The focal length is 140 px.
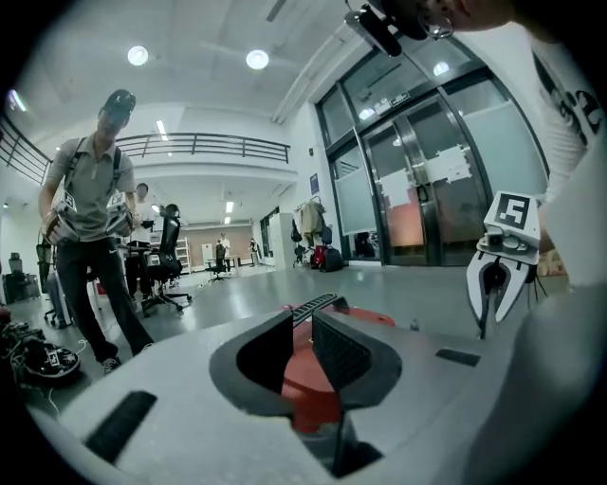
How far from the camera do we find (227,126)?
127.68 inches

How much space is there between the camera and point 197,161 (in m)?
2.549

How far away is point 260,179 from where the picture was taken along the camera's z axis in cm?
359.6

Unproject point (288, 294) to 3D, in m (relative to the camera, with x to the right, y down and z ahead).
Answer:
(-0.182, 0.662, 1.693)

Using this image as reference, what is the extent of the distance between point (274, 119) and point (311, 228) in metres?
4.230

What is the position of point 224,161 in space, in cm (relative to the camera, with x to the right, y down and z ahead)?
(-187.7, -187.9, 288.3)

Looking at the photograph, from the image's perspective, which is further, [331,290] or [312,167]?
[312,167]

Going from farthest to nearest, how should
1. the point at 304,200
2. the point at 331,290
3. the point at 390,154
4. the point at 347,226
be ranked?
the point at 304,200
the point at 347,226
the point at 390,154
the point at 331,290

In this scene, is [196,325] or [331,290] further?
[331,290]

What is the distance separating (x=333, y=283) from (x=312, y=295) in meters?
0.467

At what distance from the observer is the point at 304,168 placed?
3611 millimetres

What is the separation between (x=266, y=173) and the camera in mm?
3534

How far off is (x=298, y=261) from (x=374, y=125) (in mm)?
3461

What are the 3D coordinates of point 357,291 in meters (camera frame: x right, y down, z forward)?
(0.589, 0.561, 1.473)

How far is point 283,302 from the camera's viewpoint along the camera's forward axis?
1.406 m

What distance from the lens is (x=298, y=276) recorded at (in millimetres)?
2710

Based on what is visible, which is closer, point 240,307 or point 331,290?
point 240,307

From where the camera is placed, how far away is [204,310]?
4.109ft

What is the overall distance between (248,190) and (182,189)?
2.001m

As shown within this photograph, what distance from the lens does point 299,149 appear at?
12.200ft

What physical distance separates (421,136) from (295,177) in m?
3.224

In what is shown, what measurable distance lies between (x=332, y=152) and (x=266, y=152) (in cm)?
193.8

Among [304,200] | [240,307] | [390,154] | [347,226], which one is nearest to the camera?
[240,307]
